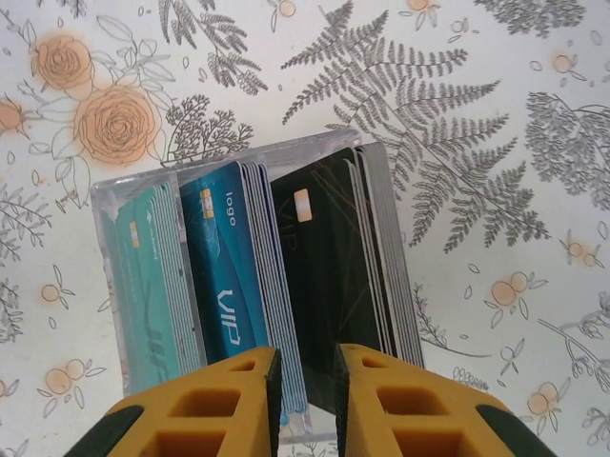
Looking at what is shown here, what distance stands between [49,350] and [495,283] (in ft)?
0.733

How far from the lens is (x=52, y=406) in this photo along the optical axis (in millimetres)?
181

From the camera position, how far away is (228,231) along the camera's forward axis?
0.431 ft

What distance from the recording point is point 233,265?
0.434 ft

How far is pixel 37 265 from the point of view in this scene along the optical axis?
0.183 m

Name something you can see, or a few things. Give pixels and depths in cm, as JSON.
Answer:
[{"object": "cards", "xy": [238, 276], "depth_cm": 13.1}, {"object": "tray", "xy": [110, 205], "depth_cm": 18.5}]

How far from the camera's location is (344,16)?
7.49 inches

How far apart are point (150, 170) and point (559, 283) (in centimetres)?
21.2

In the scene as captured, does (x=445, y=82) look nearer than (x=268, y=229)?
No

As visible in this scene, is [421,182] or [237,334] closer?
[237,334]

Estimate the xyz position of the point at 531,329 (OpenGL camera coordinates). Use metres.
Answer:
(0.114, -0.052, -0.188)

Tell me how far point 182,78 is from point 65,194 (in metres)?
0.082

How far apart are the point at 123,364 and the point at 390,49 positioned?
206 millimetres

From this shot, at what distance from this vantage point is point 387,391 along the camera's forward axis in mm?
71

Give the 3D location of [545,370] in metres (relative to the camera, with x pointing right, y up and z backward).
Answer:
(0.121, -0.072, -0.187)

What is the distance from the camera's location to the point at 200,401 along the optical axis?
0.235ft

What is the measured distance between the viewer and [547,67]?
192mm

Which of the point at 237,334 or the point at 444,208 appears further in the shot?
the point at 444,208
